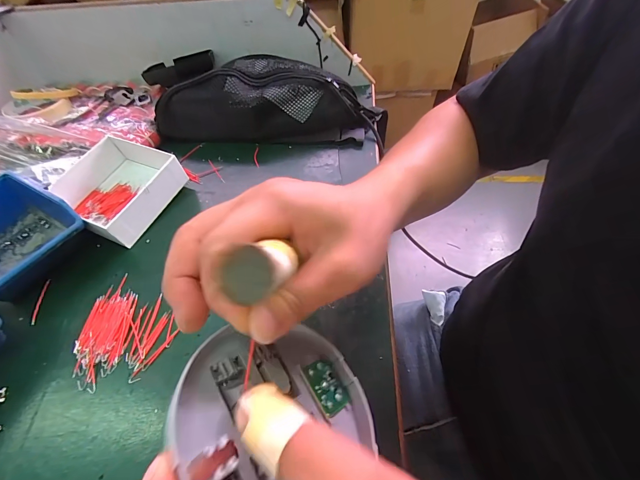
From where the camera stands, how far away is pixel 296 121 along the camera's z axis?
0.418m

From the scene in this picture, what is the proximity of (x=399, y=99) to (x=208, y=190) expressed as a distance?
1263 mm

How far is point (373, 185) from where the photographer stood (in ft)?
0.694

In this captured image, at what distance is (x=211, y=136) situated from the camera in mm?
428

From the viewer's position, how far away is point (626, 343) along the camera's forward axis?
26.2 centimetres

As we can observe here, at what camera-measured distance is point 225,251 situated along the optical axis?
0.452ft

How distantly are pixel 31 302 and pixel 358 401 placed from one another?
13.07 inches

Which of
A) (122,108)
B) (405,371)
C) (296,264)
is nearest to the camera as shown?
(296,264)

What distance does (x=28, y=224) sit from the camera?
1.148 feet

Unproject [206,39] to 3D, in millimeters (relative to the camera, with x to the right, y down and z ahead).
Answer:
(-186, -326, 479)

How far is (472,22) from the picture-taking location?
3.948 feet

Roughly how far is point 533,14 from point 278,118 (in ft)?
4.816

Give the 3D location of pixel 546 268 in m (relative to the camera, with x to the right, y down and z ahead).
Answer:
(0.213, 0.026, 0.293)

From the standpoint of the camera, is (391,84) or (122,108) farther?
(391,84)

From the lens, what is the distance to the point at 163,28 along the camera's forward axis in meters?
0.468

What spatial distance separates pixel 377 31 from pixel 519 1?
2.287ft

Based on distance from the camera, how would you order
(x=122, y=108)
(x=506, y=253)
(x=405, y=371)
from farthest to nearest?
1. (x=506, y=253)
2. (x=122, y=108)
3. (x=405, y=371)

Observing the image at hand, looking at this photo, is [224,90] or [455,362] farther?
[224,90]

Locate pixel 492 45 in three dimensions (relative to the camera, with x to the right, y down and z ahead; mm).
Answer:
(721, -821, 1274)

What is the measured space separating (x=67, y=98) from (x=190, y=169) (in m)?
0.256

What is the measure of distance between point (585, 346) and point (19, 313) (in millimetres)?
524

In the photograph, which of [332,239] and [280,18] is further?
[280,18]

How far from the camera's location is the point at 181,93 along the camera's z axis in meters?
0.392
